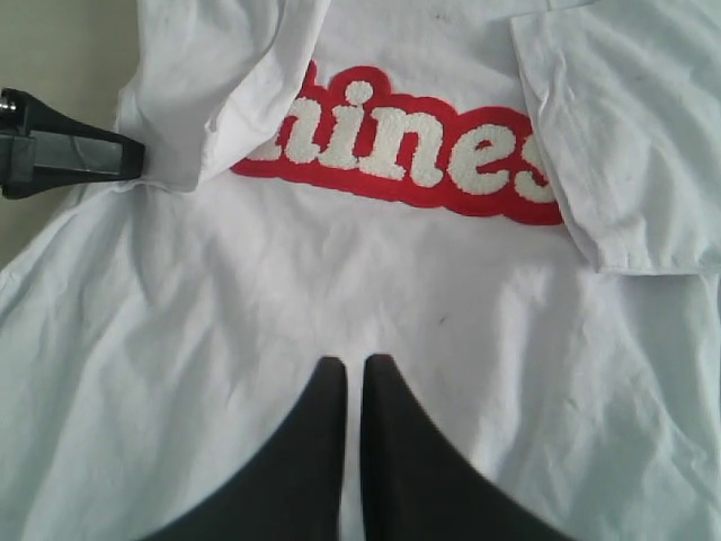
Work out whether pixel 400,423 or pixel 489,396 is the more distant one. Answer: Pixel 489,396
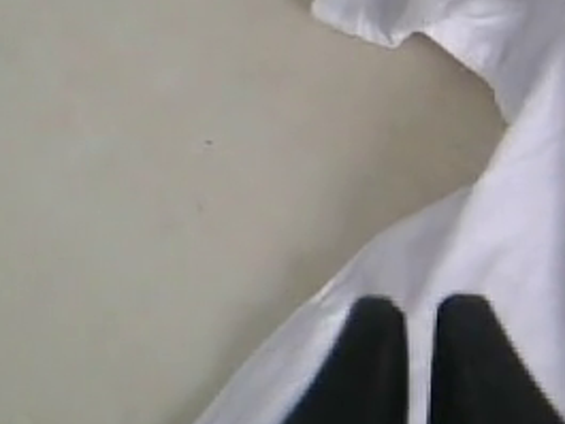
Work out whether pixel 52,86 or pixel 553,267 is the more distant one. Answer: Pixel 52,86
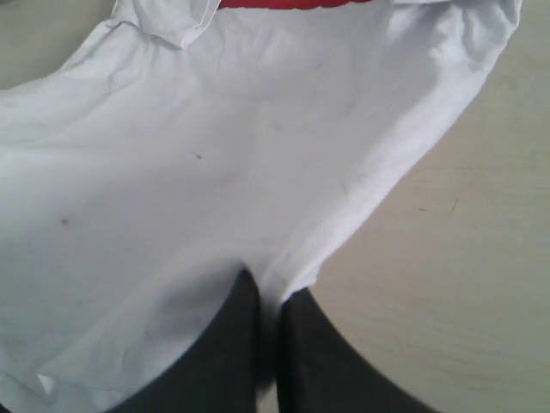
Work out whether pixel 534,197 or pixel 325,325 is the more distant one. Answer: Pixel 534,197
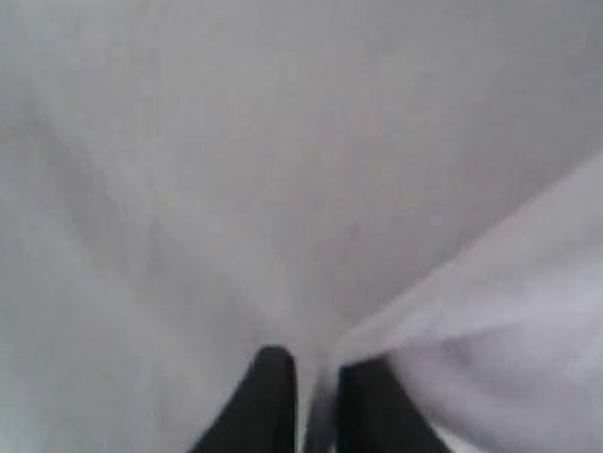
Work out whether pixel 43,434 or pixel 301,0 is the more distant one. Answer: Pixel 43,434
